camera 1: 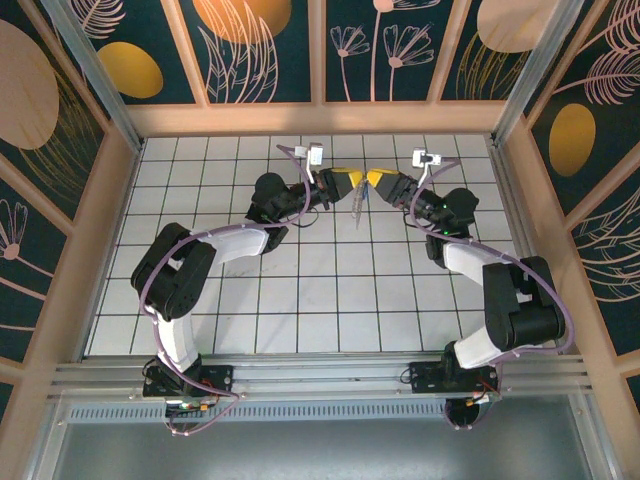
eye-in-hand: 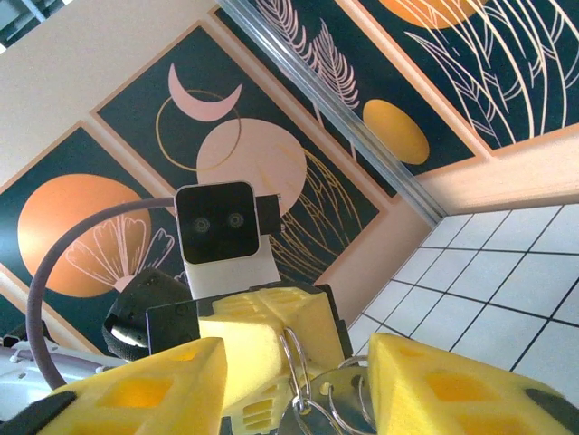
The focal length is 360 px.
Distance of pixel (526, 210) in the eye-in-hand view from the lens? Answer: around 23.7 in
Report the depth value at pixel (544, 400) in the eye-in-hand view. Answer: around 2.3 in
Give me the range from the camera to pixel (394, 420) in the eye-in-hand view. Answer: around 2.8 in
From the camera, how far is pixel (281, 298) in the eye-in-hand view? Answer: around 5.7 in
